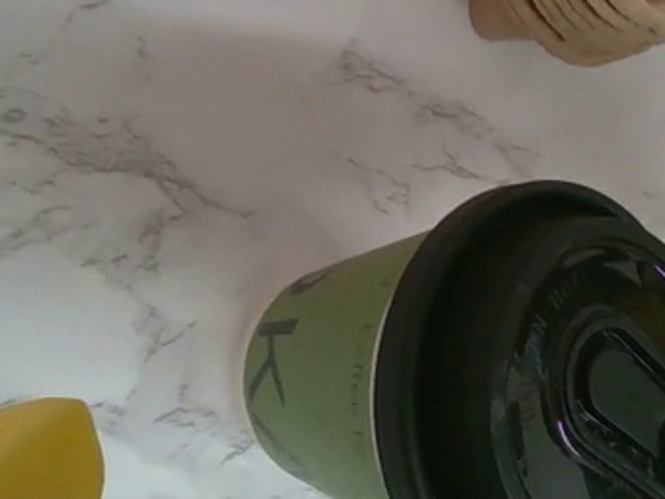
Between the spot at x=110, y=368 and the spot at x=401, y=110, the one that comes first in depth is the spot at x=110, y=368.
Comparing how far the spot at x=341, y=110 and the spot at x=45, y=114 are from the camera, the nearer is the spot at x=45, y=114.
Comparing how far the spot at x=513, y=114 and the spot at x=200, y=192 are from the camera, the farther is the spot at x=513, y=114.
